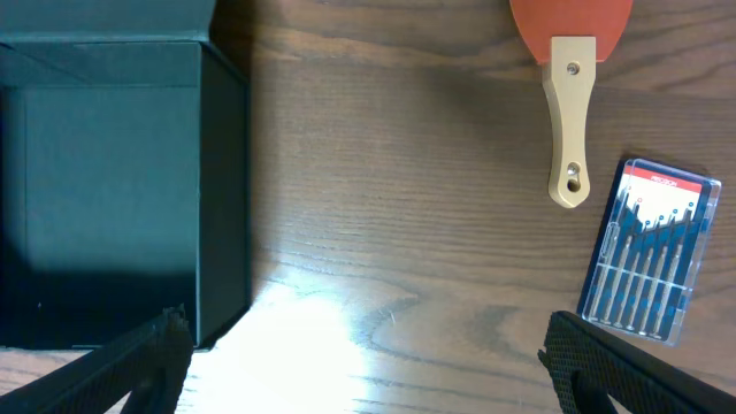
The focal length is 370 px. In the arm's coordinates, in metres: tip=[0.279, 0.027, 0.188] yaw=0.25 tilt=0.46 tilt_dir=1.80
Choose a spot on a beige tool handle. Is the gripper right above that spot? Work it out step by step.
Beige tool handle: at (568, 70)
Spot straight below the gripper: (362, 256)
Gap right in the image ≈ 0.153 m
Gap up in the image ≈ 0.143 m
Image right, in the arm's axes = (cos(yaw), sin(yaw)) = (cos(0.25), sin(0.25)) = (0.969, 0.247)
Image up, in the arm's axes = (-sin(yaw), cos(yaw)) = (-0.247, 0.969)
Move = gap right × image right + gap up × image up = 0.153 × (0.969, 0.247) + 0.143 × (-0.247, 0.969) = (0.113, 0.176) m
New position = tip + move = (0.279, 0.027) + (0.113, 0.176) = (0.392, 0.203) m
Distance to move = √(0.113² + 0.176²) = 0.209 m
Lined up (within 0.02 m)? 0.209 ≥ 0.02, so no
